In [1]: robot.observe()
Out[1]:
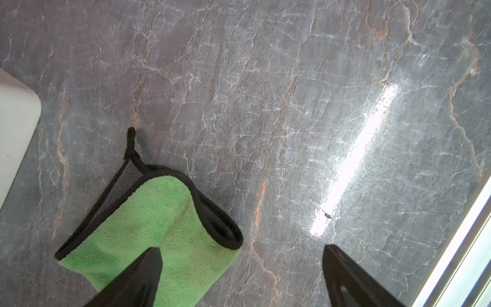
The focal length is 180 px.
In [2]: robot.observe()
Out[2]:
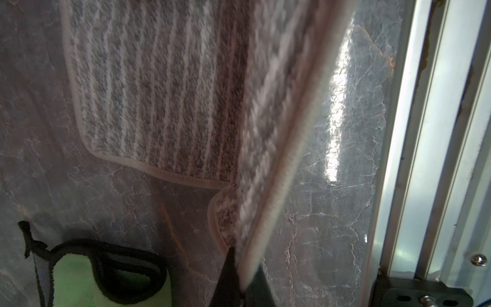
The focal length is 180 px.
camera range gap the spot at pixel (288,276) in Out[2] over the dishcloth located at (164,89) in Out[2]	35 millimeters.
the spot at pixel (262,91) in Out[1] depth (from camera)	201 millimeters.
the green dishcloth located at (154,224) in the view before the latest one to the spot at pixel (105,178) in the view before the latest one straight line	94 millimeters.
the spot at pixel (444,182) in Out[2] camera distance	139 millimeters.
